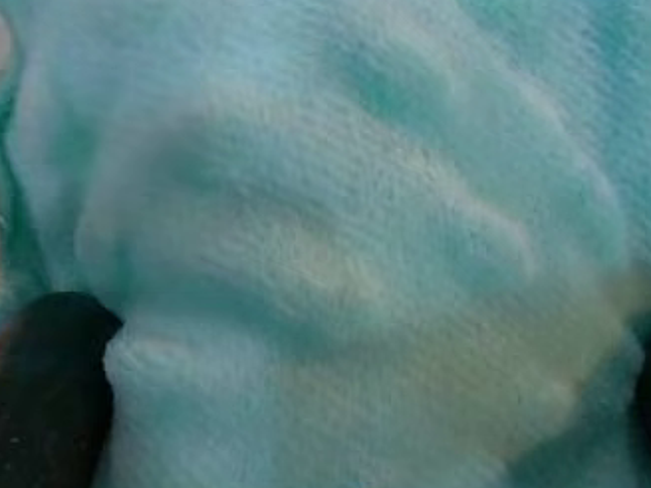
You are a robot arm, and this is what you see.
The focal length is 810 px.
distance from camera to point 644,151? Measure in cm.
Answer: 8.9 cm from the camera.
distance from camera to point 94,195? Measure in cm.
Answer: 8.7 cm from the camera.
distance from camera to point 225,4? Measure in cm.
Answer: 7.5 cm from the camera.
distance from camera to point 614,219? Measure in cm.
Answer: 8.9 cm from the camera.
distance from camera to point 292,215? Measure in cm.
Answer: 7.2 cm from the camera.
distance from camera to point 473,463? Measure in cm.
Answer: 8.2 cm from the camera.
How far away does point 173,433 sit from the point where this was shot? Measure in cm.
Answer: It's roughly 7.7 cm from the lens.
